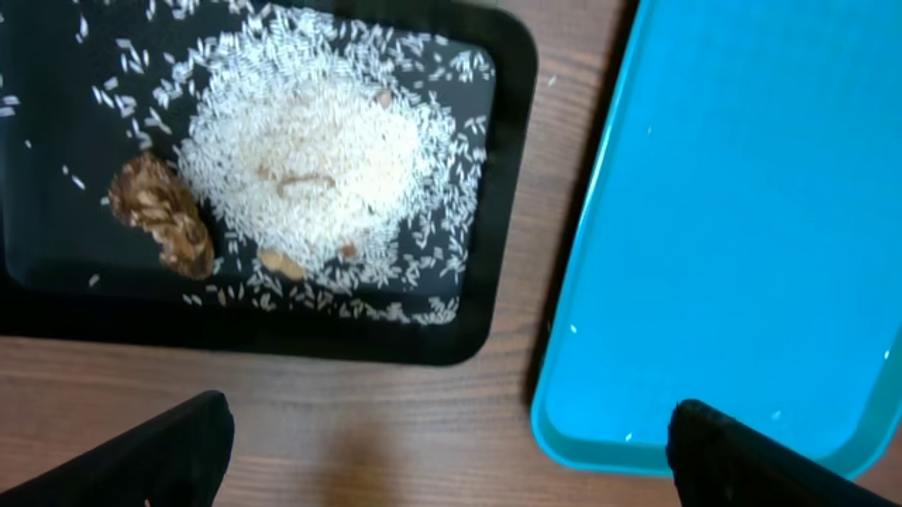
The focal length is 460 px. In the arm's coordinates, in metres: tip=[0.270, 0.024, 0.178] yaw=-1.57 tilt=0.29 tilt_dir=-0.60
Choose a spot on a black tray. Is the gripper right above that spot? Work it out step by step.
Black tray: at (45, 311)
Going straight down, the gripper lands at: (400, 245)
Error right in the image ≈ -0.187 m
Error up in the image ≈ -0.028 m
Image right, in the arm's axes = (cos(yaw), sin(yaw)) = (cos(-1.57), sin(-1.57)) = (0.001, -1.000)
Image up, in the arm's axes = (-sin(yaw), cos(yaw)) = (1.000, 0.001)
Move = error right · image right + error up · image up = -0.187 · (0.001, -1.000) + (-0.028) · (1.000, 0.001) = (-0.028, 0.187) m
Goal = tip + move = (0.270, 0.024) + (-0.028, 0.187) = (0.242, 0.211) m
Length of the move = √((-0.028)² + 0.187²) = 0.189 m
Lined up (within 0.02 m)? 0.189 ≥ 0.02, so no
